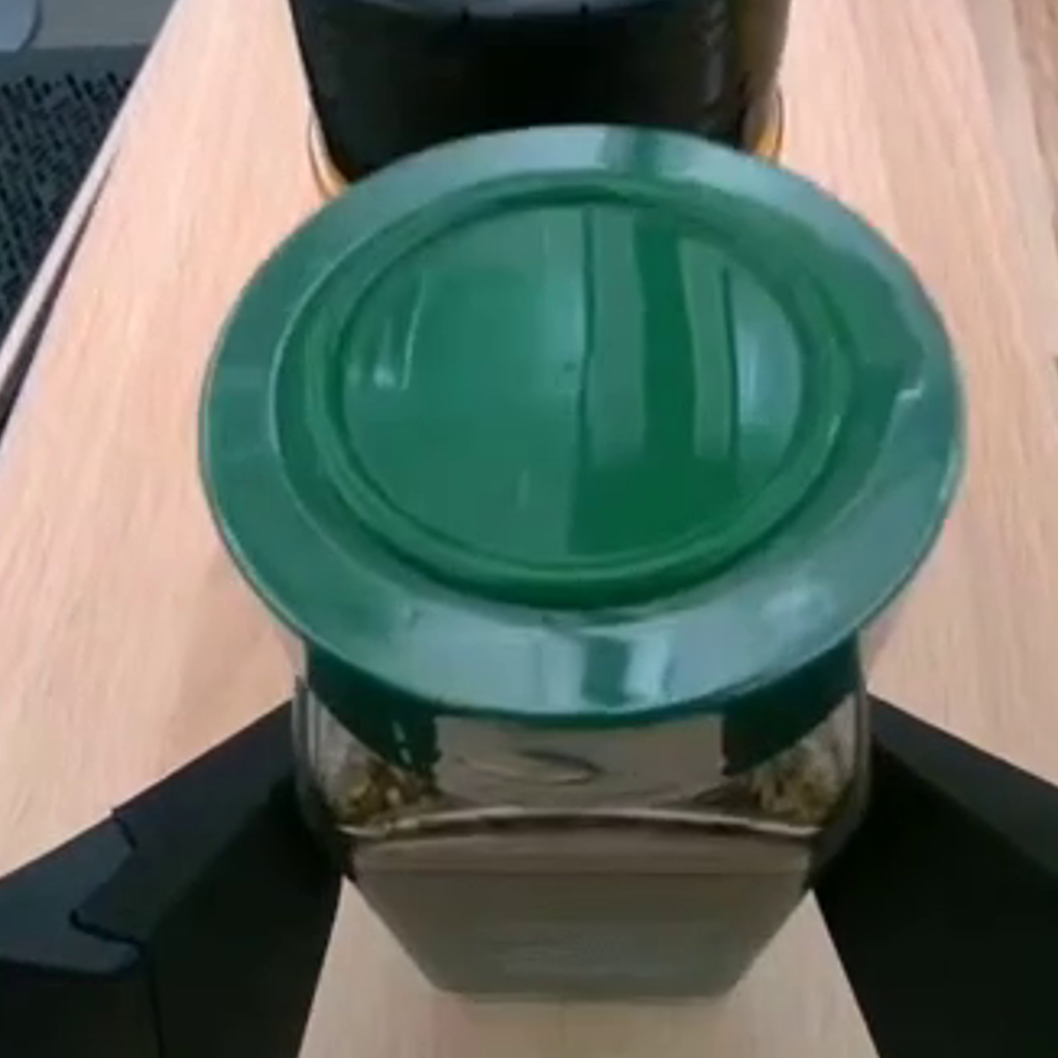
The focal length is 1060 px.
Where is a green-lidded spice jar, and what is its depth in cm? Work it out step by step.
Pixel: (576, 374)
Endpoints: (232, 561), (923, 561)
Apparent size = 923 - 232 = 691 px
Real size ≈ 4.0 cm
Distance = focal length * real size / apparent size = 1060 * 4.0 / 691 = 6.1 cm
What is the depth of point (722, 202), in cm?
7.0
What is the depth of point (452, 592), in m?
0.061
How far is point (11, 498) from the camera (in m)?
0.194
